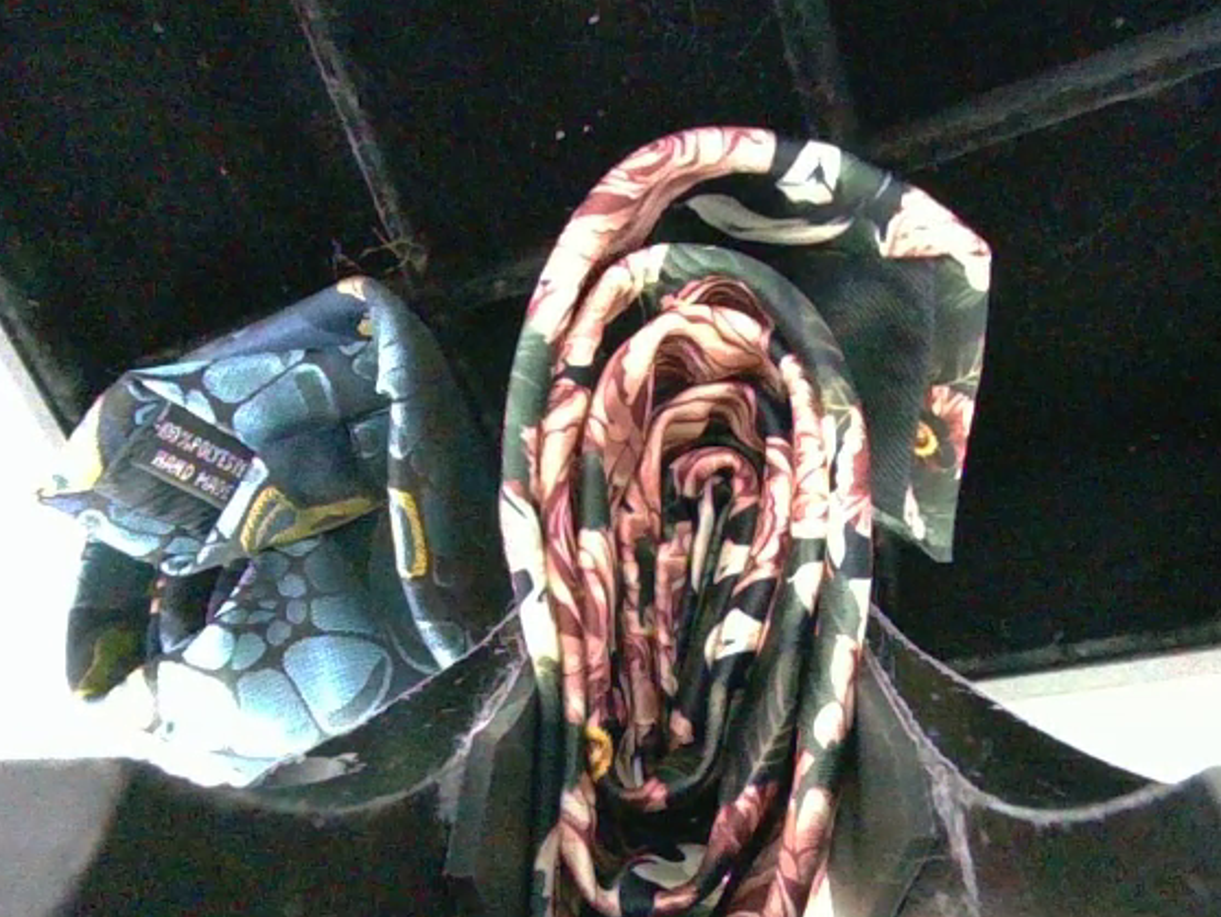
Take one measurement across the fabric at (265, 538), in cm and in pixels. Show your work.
Real size: about 8.1 cm
Edge pixels: (67, 638), (478, 432)
Size in the image = sqrt((478 - 67)^2 + (638 - 432)^2) = 460 px
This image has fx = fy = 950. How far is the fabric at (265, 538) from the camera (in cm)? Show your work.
Distance = focal length * real size / size in the image = 950 * 8.1 / 460 = 16.7 cm
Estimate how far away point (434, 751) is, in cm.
7.9
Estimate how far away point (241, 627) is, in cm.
15.5
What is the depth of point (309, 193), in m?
0.233
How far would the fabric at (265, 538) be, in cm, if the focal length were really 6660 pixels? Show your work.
Distance = focal length * real size / size in the image = 6660 * 8.1 / 460 = 117.3 cm
